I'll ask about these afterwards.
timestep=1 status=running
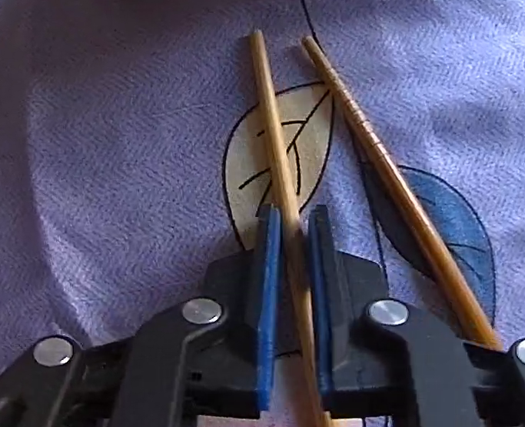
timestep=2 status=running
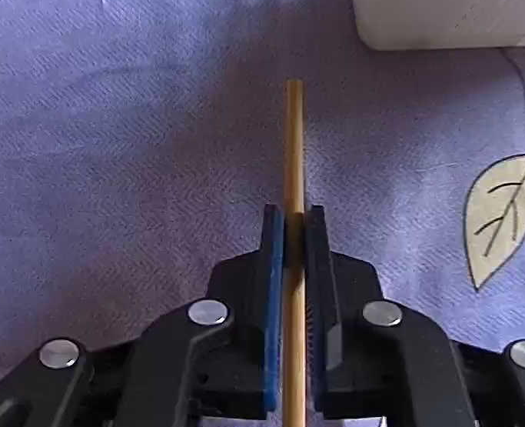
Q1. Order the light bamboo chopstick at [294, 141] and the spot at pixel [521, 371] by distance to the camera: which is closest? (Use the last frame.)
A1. the spot at pixel [521, 371]

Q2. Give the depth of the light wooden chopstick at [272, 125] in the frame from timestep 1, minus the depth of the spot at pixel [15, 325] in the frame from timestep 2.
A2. -0.021 meters

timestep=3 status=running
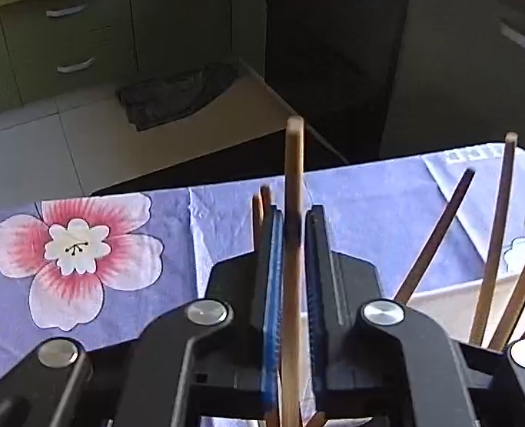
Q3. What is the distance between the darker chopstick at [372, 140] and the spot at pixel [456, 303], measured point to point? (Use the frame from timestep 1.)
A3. approximately 0.053 meters

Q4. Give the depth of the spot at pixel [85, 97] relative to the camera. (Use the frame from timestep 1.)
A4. approximately 0.137 meters

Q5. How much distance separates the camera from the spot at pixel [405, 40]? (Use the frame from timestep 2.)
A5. approximately 0.151 meters

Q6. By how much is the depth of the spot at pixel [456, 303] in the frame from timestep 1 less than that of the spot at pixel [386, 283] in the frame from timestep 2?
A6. 0.029 meters

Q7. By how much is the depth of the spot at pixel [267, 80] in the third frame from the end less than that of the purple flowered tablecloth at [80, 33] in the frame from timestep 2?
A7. 0.029 meters

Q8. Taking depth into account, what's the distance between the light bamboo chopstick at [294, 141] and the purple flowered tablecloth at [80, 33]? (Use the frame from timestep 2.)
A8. approximately 0.095 meters

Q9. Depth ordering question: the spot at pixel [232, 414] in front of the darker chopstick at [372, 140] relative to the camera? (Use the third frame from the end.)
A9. yes

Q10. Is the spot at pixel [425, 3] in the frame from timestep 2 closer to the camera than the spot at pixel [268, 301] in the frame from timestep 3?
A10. no

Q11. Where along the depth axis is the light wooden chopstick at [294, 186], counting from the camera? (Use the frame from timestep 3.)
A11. approximately 0.138 meters

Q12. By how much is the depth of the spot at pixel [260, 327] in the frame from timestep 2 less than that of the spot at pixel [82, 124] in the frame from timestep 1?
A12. 0.052 meters

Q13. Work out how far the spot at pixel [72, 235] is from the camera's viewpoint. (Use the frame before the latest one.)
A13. approximately 0.157 meters

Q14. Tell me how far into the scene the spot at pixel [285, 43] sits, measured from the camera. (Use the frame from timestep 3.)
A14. approximately 1.460 meters

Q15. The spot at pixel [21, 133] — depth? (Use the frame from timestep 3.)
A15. approximately 1.606 meters

